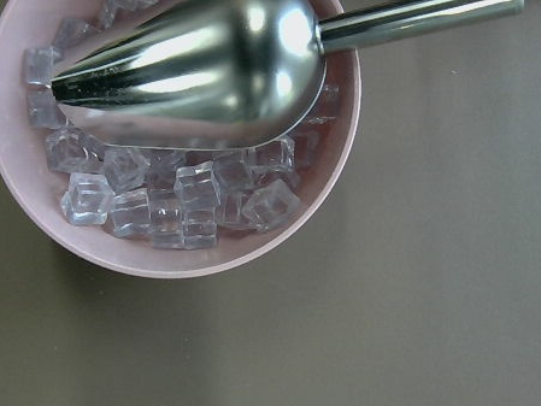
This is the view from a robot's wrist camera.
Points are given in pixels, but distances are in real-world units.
the point at [57, 92] to the point at [474, 339] straight line	0.308 m.
distance between the point at [57, 68] and the point at [422, 159]	0.243 m.
depth to the point at [474, 339]	0.381 m.
estimated depth of the point at [57, 92]	0.302 m.
depth reading for the point at [372, 156]	0.394 m.
